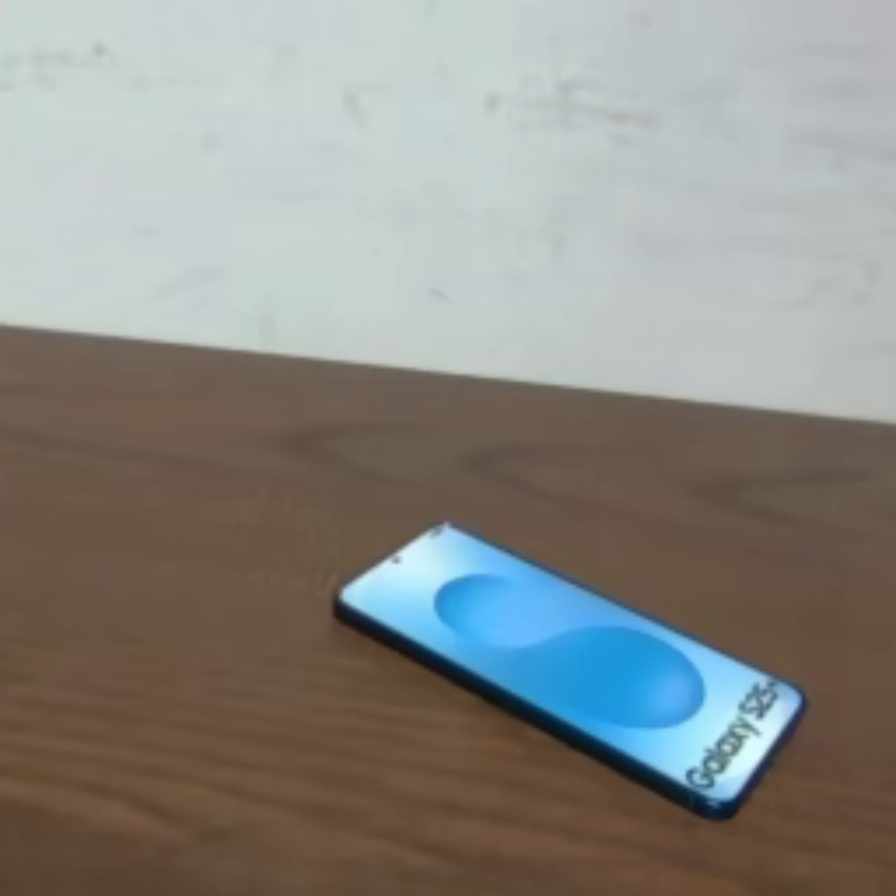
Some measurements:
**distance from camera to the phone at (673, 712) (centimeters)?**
It's 37 cm away.

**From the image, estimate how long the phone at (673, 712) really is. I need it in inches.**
That's around 6 in.

